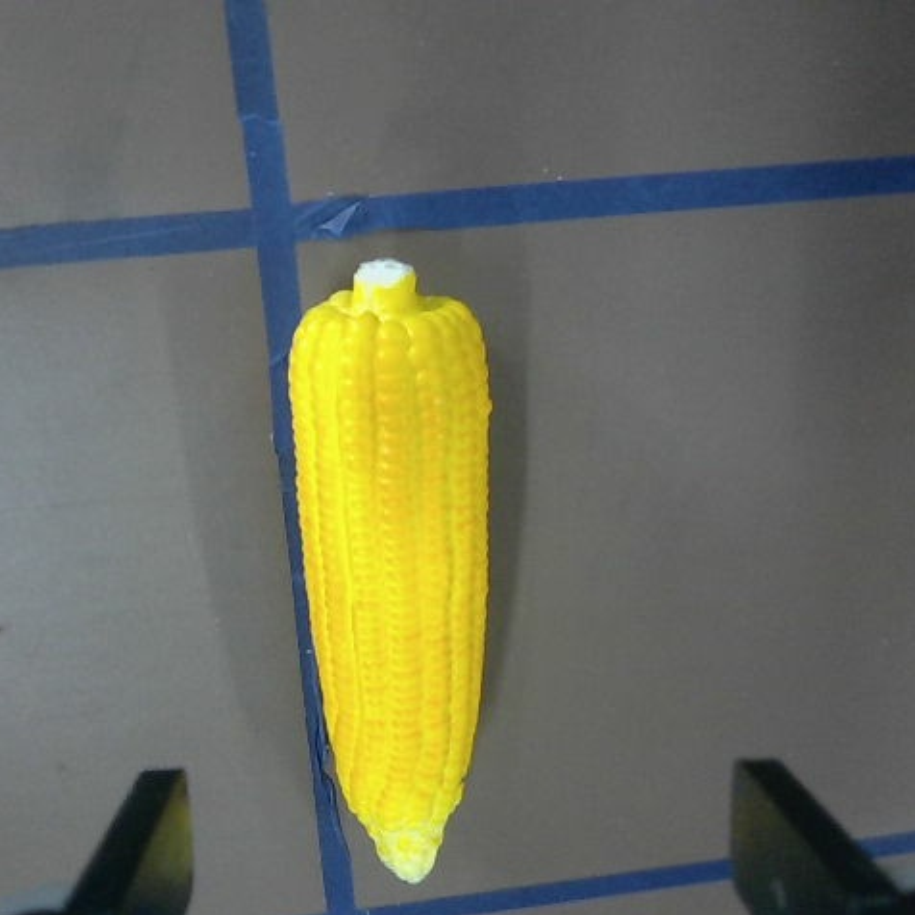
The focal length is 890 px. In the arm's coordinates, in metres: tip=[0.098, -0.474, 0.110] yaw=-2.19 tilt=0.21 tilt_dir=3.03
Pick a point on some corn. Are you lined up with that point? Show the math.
Corn: pixel (389, 579)
Going straight down, the gripper lands at: (411, 623)
Error right in the image ~ -0.006 m
Error up in the image ~ 0.013 m
Image right, in the arm's axes = (cos(yaw), sin(yaw)) = (cos(-2.19), sin(-2.19)) = (-0.580, -0.814)
Image up, in the arm's axes = (-sin(yaw), cos(yaw)) = (0.814, -0.580)
Move = error right * image right + error up * image up = -0.006 * (-0.580, -0.814) + 0.013 * (0.814, -0.580) = (0.014, -0.003) m
Goal = tip + move = (0.098, -0.474) + (0.014, -0.003) = (0.112, -0.477) m
Length of the move = sqrt(0.014**2 + (-0.003)**2) = 0.014 m
Lined up (within 0.02 m)? 0.014 < 0.02, so yes
